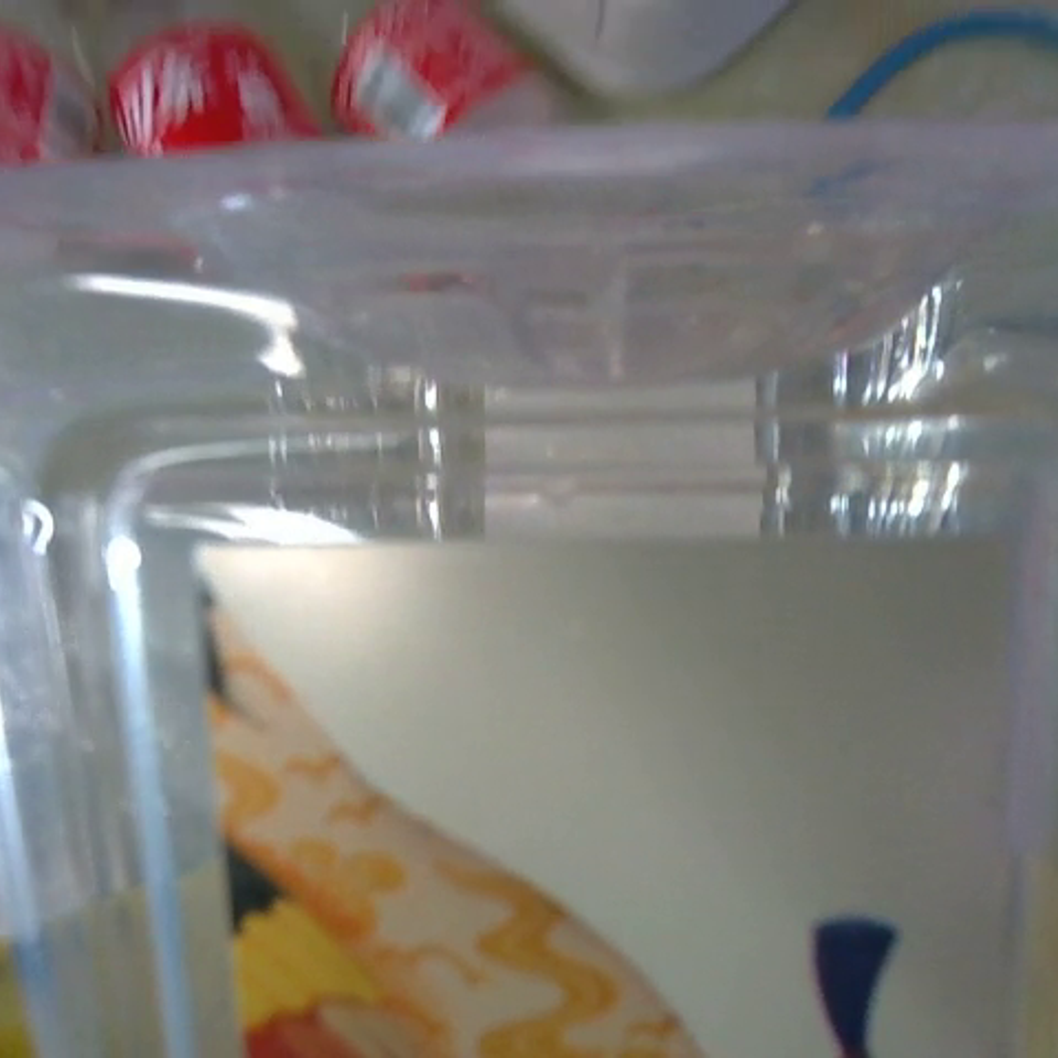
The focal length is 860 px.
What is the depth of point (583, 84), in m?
0.343
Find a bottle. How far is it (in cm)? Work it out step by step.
Pixel: (197, 76)
Edges: (107, 81), (282, 60)
Apparent size = sqrt((282 - 107)^2 + (81 - 60)^2) = 176 px
Actual size ≈ 5.3 cm
Depth = focal length * actual size / apparent size = 860 * 5.3 / 176 = 25.9 cm
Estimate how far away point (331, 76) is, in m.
0.284
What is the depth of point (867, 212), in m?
0.340
